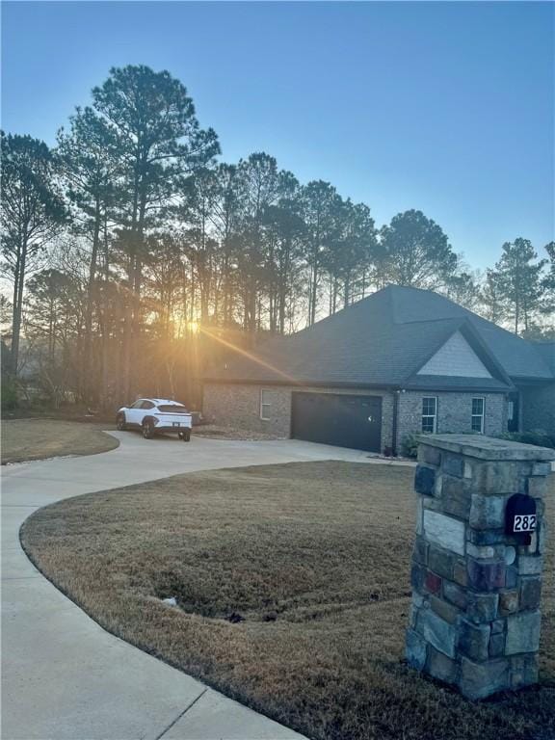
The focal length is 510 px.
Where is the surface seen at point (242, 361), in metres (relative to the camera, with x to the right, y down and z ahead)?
(-1.75, -0.41, 25.38)

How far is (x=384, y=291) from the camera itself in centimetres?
2395

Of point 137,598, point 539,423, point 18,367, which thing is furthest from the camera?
point 18,367

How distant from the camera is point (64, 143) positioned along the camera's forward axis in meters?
24.9

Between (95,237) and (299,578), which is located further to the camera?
(95,237)

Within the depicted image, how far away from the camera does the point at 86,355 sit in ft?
90.4

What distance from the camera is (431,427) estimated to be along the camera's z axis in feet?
57.6

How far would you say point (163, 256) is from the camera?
26.1m

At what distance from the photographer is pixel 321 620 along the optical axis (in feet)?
13.8

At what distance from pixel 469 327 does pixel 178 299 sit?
16.3 meters

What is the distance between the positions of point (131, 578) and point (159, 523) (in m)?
1.93

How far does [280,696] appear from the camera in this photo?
9.31 feet

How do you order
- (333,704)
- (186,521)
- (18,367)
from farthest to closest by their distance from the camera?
(18,367) → (186,521) → (333,704)

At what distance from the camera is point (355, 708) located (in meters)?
2.75

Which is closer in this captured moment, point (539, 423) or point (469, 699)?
point (469, 699)

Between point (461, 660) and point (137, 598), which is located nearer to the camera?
point (461, 660)

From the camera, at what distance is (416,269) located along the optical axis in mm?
37844

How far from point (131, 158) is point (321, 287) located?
15014mm

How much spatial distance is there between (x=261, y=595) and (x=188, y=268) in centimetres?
2543

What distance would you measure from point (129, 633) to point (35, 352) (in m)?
30.6

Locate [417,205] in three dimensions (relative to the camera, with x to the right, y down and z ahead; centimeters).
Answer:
(1019, -1194, 3716)

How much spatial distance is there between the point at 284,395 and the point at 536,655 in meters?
17.8

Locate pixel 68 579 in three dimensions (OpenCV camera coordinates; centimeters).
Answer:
(-188, 188, 460)
